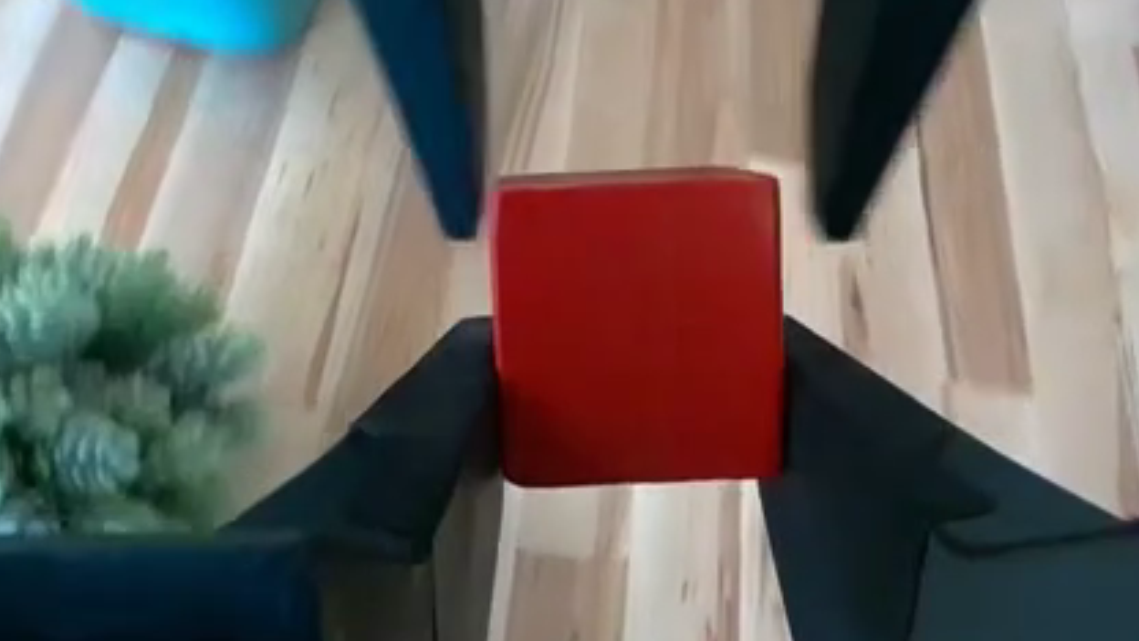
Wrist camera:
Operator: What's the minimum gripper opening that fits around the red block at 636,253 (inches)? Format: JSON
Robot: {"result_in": 1.1}
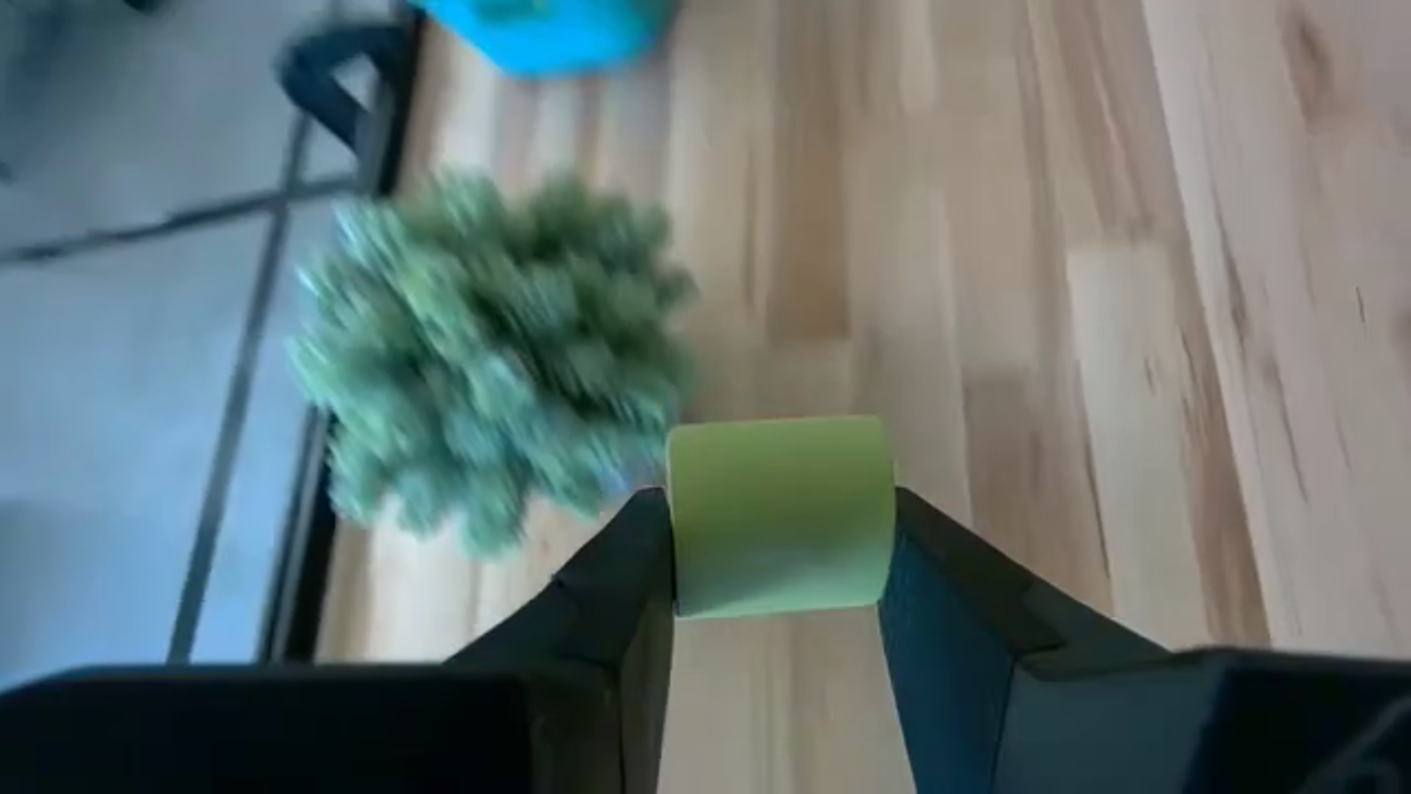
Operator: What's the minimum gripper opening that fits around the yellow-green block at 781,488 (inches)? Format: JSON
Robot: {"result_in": 1.1}
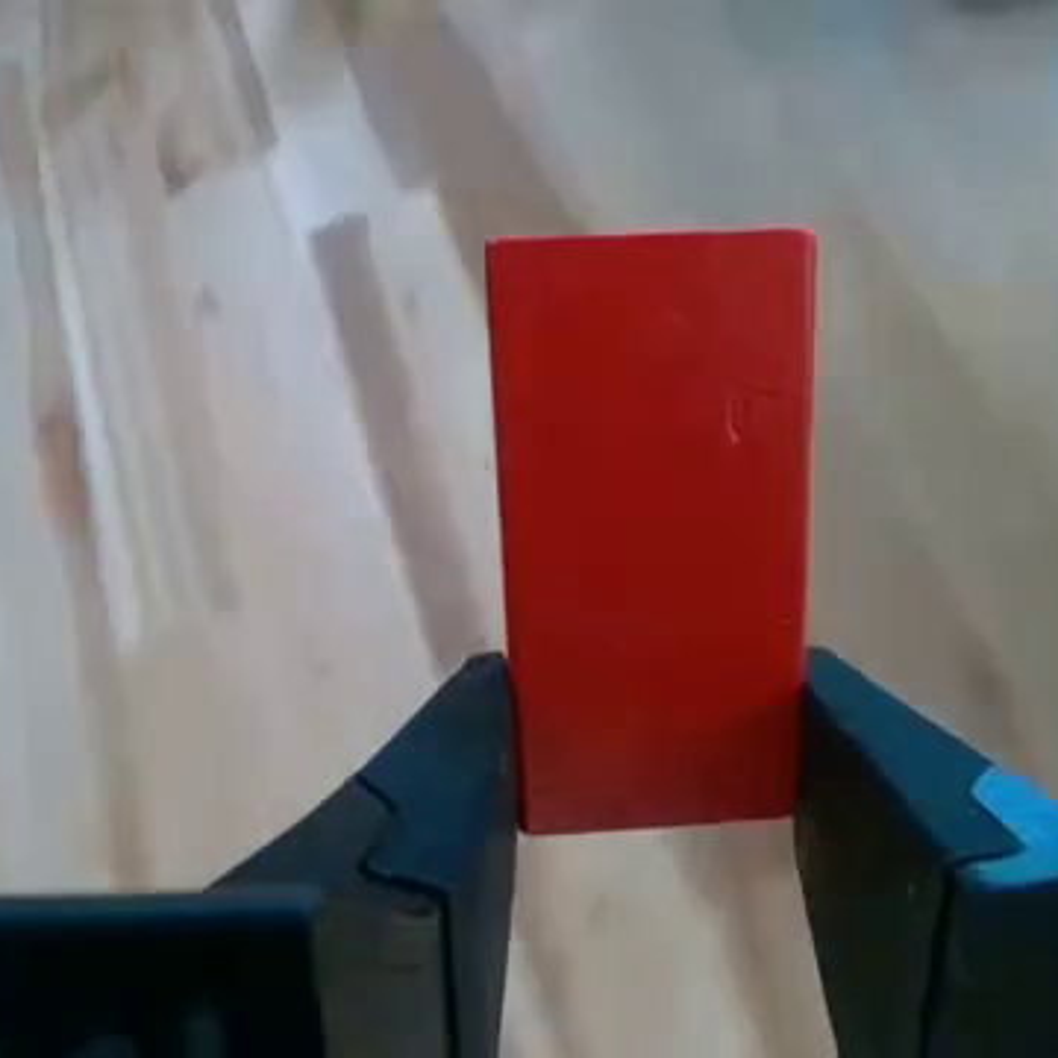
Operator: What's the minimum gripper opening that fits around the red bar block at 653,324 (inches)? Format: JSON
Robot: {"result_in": 1.1}
